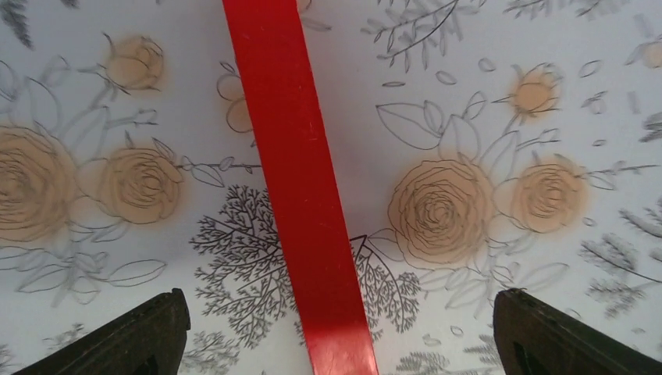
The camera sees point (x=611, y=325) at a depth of 5in.
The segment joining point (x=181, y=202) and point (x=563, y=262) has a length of 6in.
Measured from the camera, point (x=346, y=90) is 5in away.
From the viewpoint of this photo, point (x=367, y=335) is 4in away.
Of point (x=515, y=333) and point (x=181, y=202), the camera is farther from point (x=181, y=202).
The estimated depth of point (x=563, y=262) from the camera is 5in.
